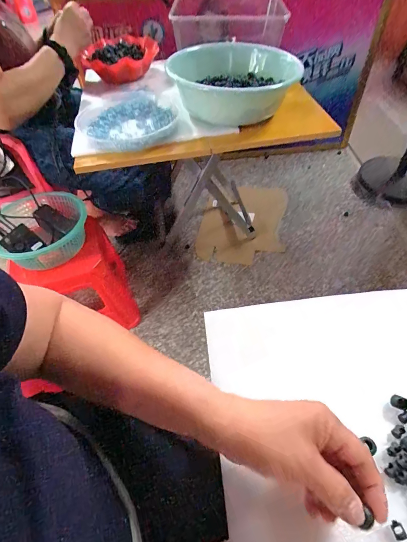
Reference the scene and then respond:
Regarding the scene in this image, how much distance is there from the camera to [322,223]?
1308mm

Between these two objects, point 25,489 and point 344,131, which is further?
point 344,131

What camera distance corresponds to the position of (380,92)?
4.819 ft

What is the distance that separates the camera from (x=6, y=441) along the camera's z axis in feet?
0.85

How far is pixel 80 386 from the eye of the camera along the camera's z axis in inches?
11.35

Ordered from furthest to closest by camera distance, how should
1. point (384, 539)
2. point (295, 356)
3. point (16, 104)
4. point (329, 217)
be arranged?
point (329, 217), point (16, 104), point (295, 356), point (384, 539)

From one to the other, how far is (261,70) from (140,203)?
1.764 ft

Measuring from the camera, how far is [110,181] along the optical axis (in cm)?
94.1

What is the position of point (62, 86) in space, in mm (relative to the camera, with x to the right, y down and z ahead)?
(-455, -595, 988)

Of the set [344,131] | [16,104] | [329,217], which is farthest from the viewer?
[344,131]

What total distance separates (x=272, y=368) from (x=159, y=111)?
2.261 ft

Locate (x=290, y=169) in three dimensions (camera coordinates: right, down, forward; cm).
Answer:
(44.6, -52.4, 158.1)

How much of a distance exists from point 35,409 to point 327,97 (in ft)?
5.68

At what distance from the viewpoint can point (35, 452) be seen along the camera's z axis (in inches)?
10.63

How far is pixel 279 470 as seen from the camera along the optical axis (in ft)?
0.71

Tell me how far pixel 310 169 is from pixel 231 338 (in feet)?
4.58

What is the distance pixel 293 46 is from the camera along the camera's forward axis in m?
1.25

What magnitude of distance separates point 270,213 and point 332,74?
0.70m

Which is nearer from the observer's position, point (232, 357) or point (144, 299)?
point (232, 357)

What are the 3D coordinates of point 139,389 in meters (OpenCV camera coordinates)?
(-0.056, 0.103, 0.267)

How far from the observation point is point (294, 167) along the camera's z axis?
1571 millimetres

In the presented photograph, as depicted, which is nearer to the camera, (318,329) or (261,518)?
(261,518)

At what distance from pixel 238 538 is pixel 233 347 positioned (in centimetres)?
17.0
